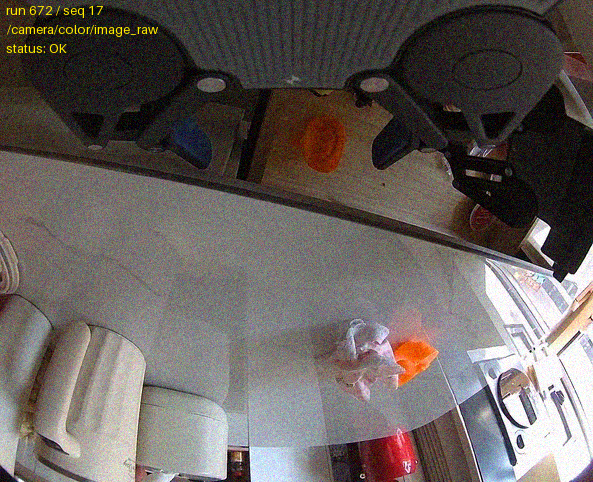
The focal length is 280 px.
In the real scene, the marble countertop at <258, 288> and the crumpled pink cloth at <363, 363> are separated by 101 millimeters, point to point.
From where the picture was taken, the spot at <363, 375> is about 203 millimeters away.
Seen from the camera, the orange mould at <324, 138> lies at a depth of 293 millimeters.
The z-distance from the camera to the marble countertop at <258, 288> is 183 millimeters.
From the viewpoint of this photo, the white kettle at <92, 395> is 140 millimeters away.
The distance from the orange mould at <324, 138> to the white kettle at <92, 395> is 335 millimeters.
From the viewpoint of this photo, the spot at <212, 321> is 201 millimeters away.
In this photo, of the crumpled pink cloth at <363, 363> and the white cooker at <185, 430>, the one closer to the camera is the crumpled pink cloth.
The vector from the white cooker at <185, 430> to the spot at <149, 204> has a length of 259 millimeters.
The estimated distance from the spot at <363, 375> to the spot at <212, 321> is 133 millimeters.
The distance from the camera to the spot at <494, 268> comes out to 203 millimeters.
